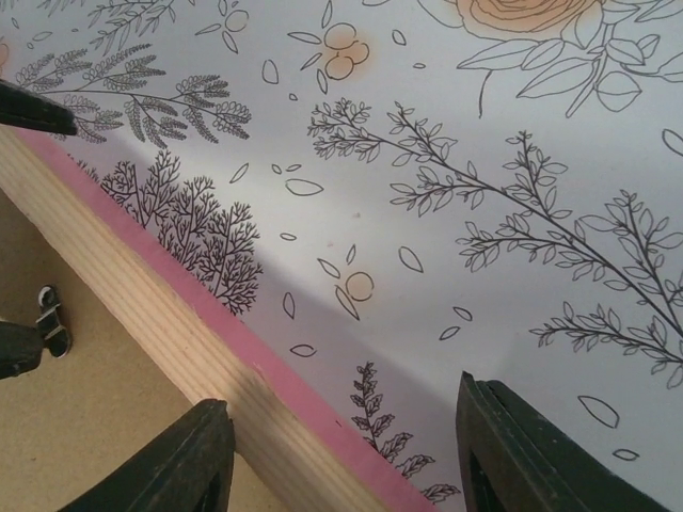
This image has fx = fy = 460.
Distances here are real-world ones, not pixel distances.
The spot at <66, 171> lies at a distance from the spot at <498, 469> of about 13.7 centimeters.
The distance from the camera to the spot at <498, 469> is 7.2 centimeters.
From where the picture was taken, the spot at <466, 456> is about 8.9 centimeters away.
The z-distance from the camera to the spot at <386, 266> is 11.4 centimeters.
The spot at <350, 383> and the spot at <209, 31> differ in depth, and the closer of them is the spot at <350, 383>.
